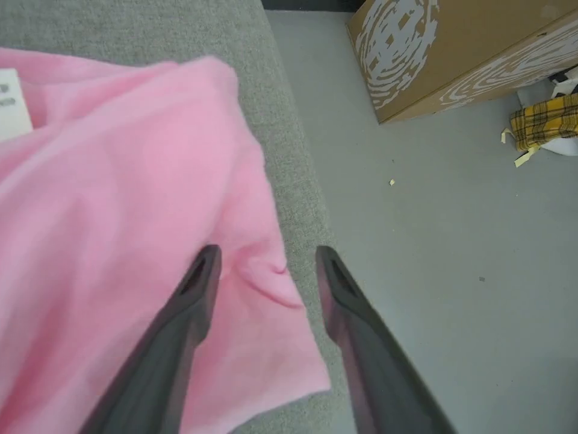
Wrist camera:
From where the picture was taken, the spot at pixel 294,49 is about 61.8 cm away.
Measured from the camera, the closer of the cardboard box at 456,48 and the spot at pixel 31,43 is the spot at pixel 31,43.
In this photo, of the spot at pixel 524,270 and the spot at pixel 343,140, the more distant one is the spot at pixel 524,270.
